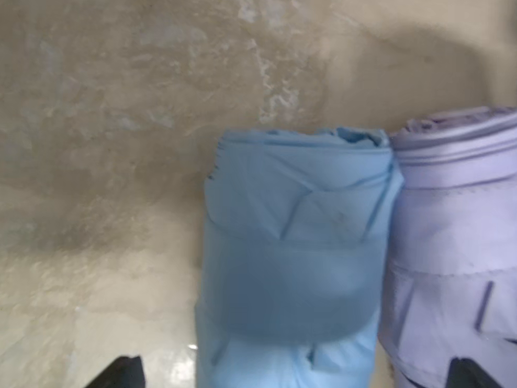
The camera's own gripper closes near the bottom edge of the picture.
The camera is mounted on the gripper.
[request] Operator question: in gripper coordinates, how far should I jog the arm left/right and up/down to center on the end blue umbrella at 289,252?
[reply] Shift 0.2 cm to the left and 3.0 cm up.
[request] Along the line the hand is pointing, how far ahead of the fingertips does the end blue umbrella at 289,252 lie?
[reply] Still 1.2 cm.
